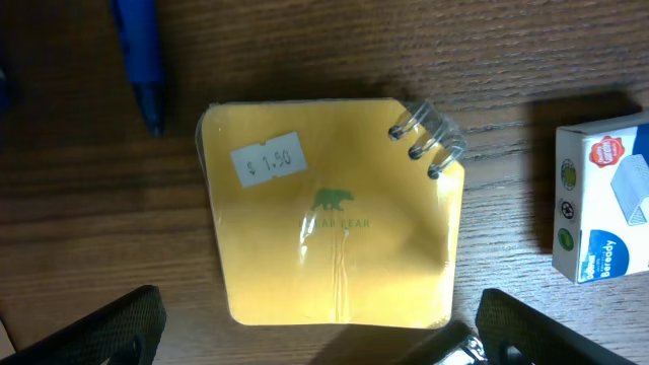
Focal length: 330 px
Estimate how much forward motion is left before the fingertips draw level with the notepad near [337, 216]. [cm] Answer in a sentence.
Along the tool axis, the notepad near [337, 216] sits beyond the tool tip by 2.1 cm.
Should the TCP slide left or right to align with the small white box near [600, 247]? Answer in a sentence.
The small white box is positioned to the gripper's right.
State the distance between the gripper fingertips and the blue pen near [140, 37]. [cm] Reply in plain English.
Straight-line range from the fingertips to the blue pen near [140, 37]: 9.6 cm.
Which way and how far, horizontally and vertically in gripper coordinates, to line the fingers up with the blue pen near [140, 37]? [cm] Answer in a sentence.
The alignment correction needed for the blue pen near [140, 37] in the gripper's own frame is 5.5 cm left and 7.0 cm up.
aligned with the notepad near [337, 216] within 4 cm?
Yes.
